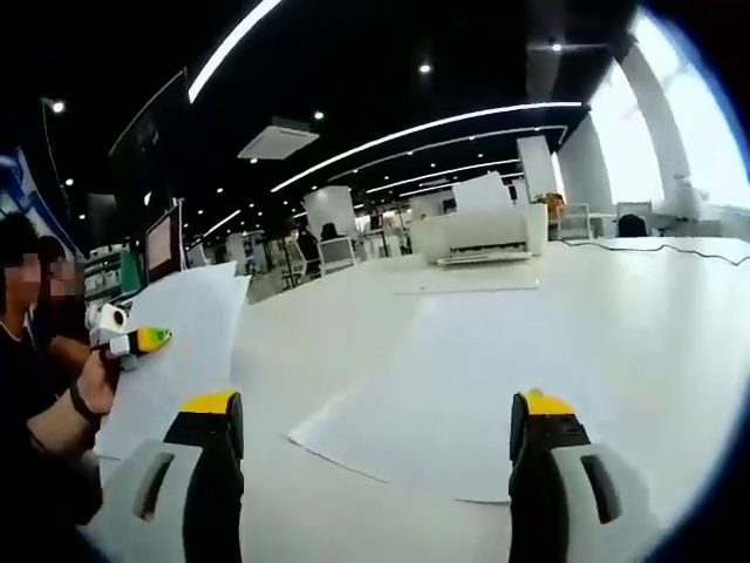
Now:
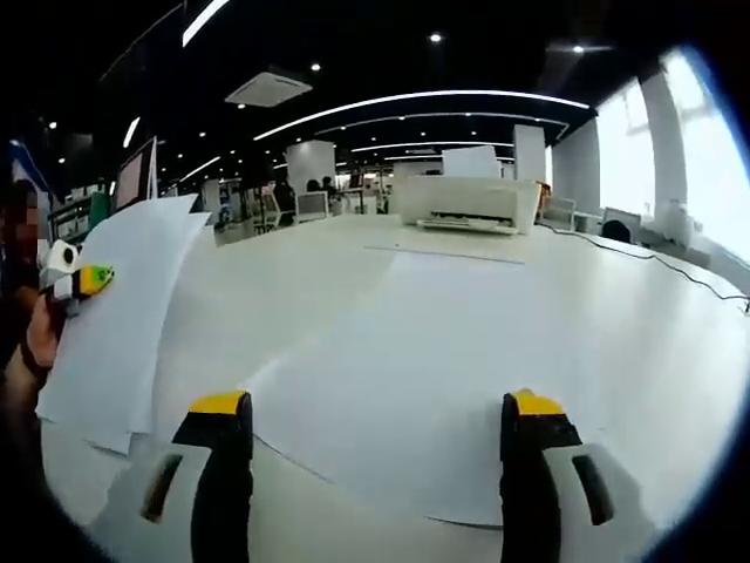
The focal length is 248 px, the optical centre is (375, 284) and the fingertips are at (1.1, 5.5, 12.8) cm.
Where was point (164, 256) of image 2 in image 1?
[218, 317]
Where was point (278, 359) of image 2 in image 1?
[334, 400]
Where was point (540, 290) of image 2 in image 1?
[552, 310]
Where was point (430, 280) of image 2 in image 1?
[455, 318]
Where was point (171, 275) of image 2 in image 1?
[228, 333]
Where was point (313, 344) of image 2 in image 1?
[362, 385]
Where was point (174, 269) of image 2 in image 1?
[229, 328]
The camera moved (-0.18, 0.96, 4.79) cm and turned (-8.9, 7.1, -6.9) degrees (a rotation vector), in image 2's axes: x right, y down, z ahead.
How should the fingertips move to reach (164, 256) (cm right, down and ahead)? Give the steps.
In image 1: (218, 317)
Lens distortion: too large to triangulate
Depth ≈ 17.2 cm
Right of the camera ≈ -20.3 cm
Down from the camera ≈ -2.8 cm
Offset = (right, down, depth) − fingertips = (-20.3, -2.8, 17.2) − (1.1, 5.5, 12.8) = (-21.4, -8.3, 4.4) cm
Between the fingers? no
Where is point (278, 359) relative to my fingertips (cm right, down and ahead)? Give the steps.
In image 1: (334, 400)
Lens distortion: too large to triangulate
Depth ≈ 16.4 cm
Right of the camera ≈ -7.1 cm
Down from the camera ≈ 5.4 cm
Offset = (right, down, depth) − fingertips = (-7.1, 5.4, 16.4) − (1.1, 5.5, 12.8) = (-8.2, -0.1, 3.6) cm
Between the fingers? no
